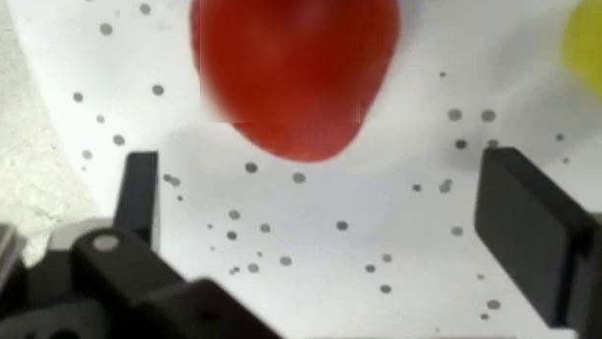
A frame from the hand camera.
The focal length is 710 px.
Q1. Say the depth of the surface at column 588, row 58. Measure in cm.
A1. 14.2 cm.

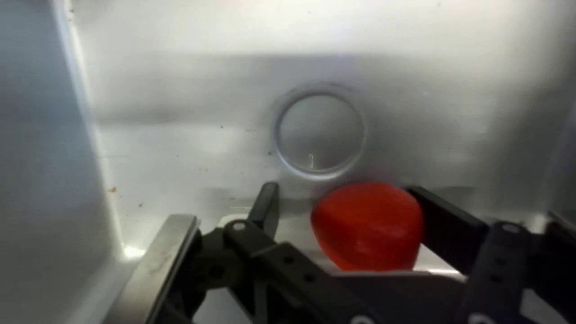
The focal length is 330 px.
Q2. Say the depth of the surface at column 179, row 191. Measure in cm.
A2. 16.6 cm.

